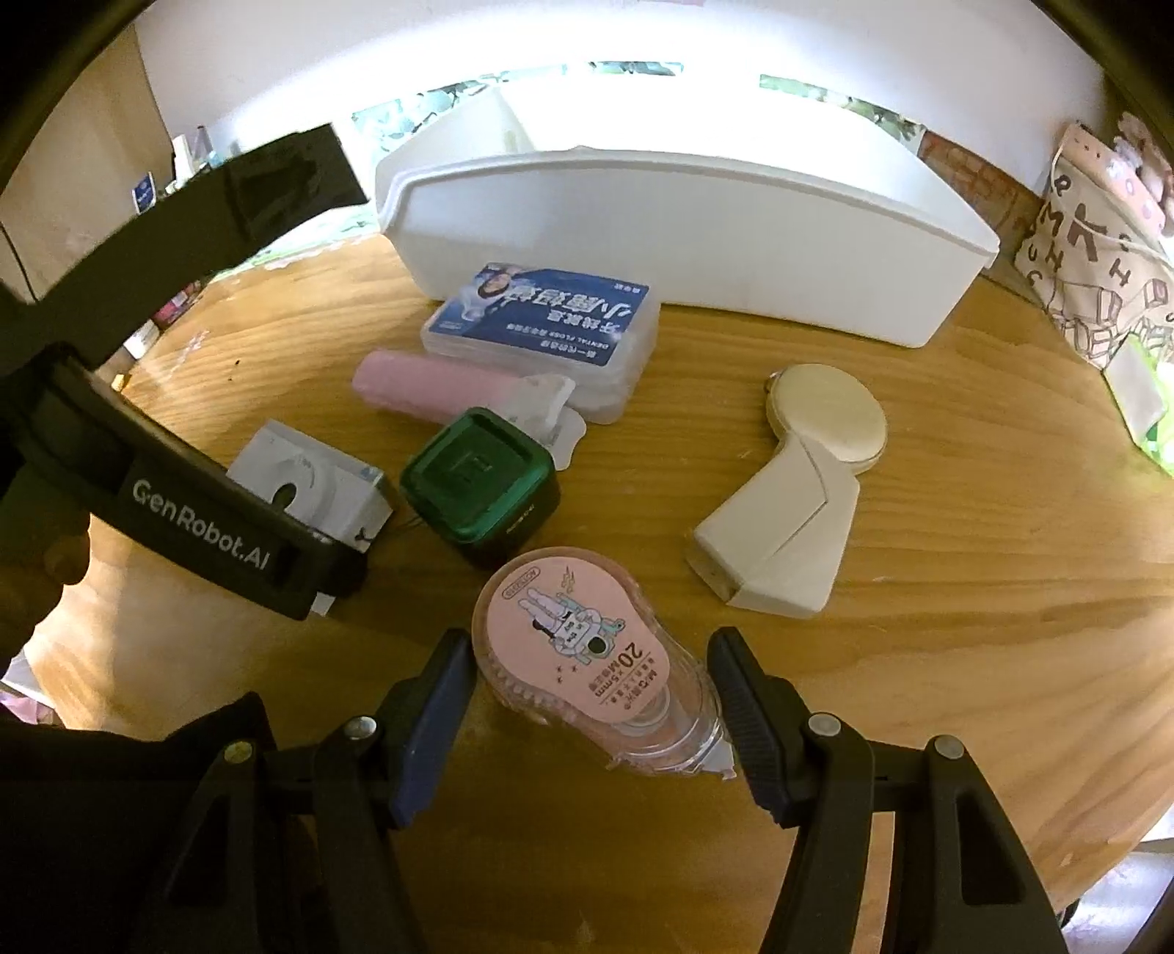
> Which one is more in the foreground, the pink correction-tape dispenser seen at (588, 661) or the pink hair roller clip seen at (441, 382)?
pink correction-tape dispenser
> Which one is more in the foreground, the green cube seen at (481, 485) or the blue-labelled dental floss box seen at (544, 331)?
green cube
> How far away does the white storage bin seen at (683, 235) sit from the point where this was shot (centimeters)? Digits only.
16.6
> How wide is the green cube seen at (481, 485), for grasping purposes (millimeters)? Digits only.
43
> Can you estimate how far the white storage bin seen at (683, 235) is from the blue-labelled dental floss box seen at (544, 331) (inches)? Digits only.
3.1
